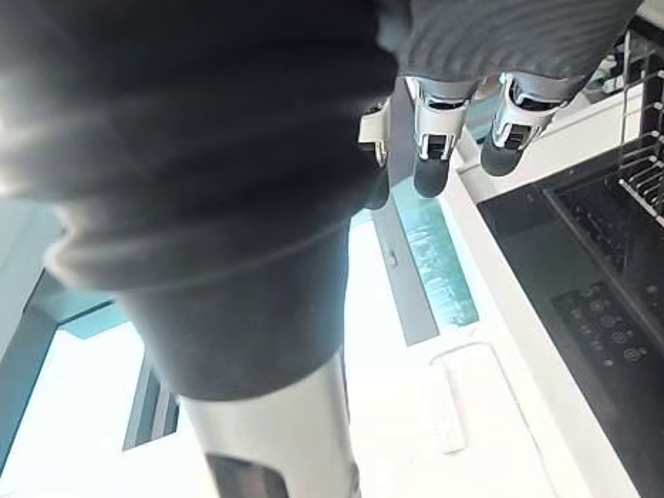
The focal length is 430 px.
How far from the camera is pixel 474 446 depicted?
2.202ft

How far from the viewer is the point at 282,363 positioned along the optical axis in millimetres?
60

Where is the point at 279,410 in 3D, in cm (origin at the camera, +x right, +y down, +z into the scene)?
(-0.8, 2.4, 6.1)

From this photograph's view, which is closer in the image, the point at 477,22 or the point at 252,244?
the point at 252,244

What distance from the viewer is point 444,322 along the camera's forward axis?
0.797 m

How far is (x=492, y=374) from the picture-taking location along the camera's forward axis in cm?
71.7

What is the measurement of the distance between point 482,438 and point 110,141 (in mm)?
751

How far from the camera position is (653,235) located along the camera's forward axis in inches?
25.47

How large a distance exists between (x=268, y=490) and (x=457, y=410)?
73.6 cm

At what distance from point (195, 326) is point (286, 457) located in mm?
24

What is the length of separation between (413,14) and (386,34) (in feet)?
0.035

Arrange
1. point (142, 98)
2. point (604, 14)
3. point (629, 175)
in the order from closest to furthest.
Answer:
1. point (142, 98)
2. point (604, 14)
3. point (629, 175)

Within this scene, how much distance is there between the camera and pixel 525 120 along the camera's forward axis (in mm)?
145

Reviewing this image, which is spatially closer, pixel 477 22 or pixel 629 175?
pixel 477 22

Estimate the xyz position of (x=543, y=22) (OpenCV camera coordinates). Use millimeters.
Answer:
(40, -42, 83)

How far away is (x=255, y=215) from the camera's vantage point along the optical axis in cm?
5.1

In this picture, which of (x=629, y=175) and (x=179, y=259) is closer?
(x=179, y=259)

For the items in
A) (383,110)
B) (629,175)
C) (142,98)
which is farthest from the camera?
(629,175)

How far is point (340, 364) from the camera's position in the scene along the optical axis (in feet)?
0.232

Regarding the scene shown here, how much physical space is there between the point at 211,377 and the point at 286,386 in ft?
0.035

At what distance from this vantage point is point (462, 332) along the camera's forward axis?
76.1 centimetres

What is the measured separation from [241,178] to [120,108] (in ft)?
0.049

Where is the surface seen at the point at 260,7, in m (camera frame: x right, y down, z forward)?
(-0.008, -0.027, 0.052)
